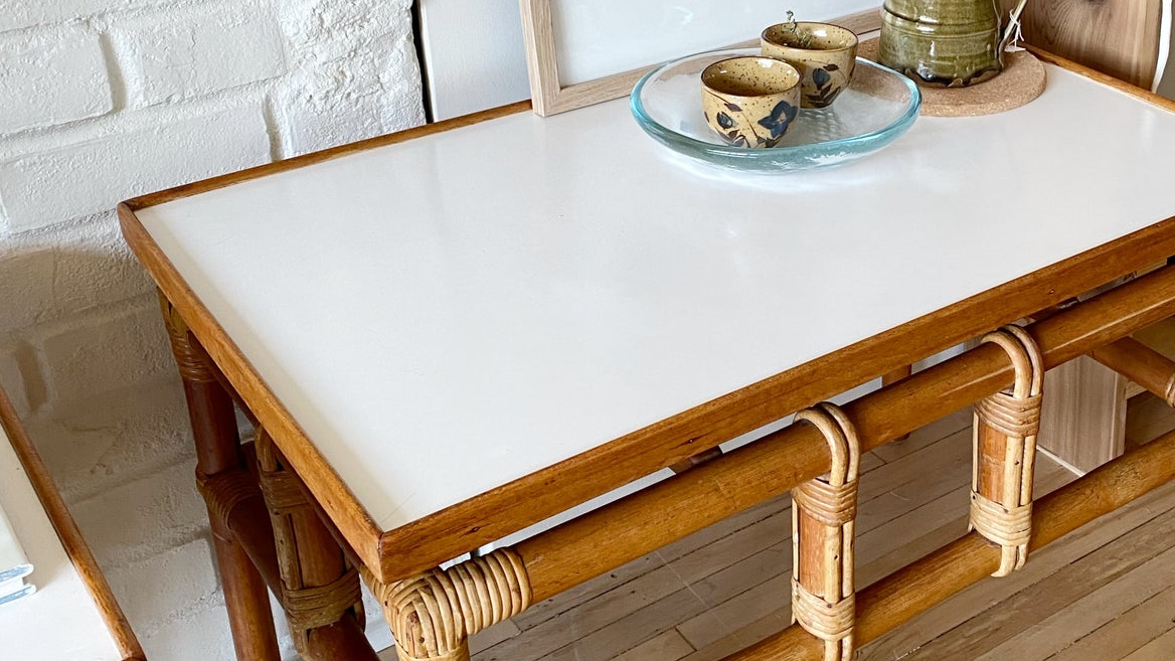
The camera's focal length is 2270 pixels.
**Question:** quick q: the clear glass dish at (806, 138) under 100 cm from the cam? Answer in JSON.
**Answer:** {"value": false}

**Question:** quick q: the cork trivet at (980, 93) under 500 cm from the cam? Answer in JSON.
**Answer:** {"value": true}

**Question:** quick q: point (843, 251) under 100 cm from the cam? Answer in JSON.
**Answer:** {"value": false}

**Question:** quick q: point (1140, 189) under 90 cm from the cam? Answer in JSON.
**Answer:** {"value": false}

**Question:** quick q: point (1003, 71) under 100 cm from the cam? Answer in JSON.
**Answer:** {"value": false}

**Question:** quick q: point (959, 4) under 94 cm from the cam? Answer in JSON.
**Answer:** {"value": false}

